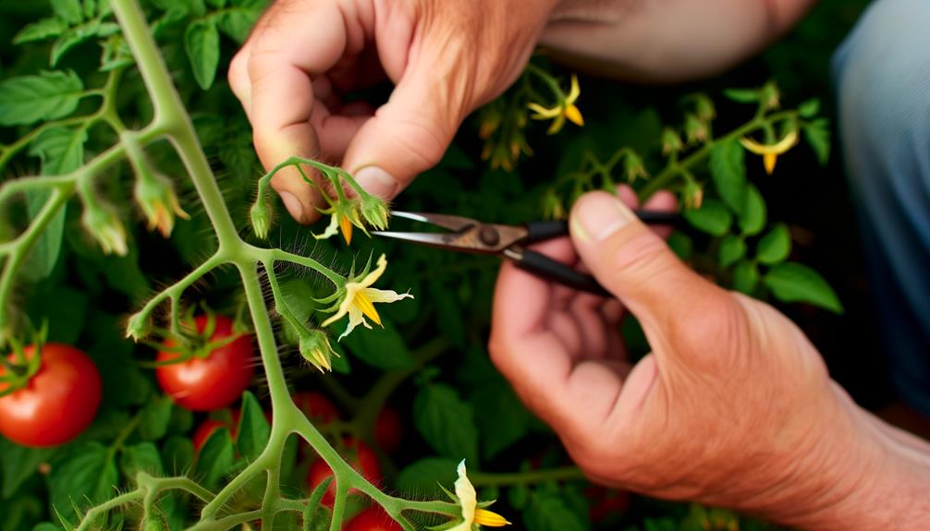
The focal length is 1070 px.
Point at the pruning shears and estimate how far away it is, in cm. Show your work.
Pixel: (511, 243)
Endpoints: (372, 232), (679, 223)
Size in pixels = sqrt((679 - 372)^2 + (232 - 223)^2) = 307 px
True size: about 16.4 cm
Depth = focal length * true size / size in pixels = 1070 * 16.4 / 307 = 57.2 cm
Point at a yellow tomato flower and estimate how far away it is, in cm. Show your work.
Pixel: (364, 300)
Endpoints: (326, 326), (386, 259)
Size in pixels = sqrt((386 - 326)^2 + (326 - 259)^2) = 90 px
True size: about 3.3 cm
Depth = focal length * true size / size in pixels = 1070 * 3.3 / 90 = 39.2 cm
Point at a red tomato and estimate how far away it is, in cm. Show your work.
Pixel: (208, 370)
Endpoints: (168, 393), (252, 344)
Size in pixels = sqrt((252 - 168)^2 + (393 - 344)^2) = 97 px
True size: about 4.9 cm
Depth = focal length * true size / size in pixels = 1070 * 4.9 / 97 = 54.1 cm
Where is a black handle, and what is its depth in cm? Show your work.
Pixel: (563, 226)
Endpoints: (527, 232), (679, 215)
Size in pixels = sqrt((679 - 527)^2 + (232 - 215)^2) = 153 px
True size: about 8.4 cm
Depth = focal length * true size / size in pixels = 1070 * 8.4 / 153 = 58.7 cm
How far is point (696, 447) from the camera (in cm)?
55.6
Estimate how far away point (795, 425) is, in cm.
56.2
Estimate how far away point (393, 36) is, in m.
0.507
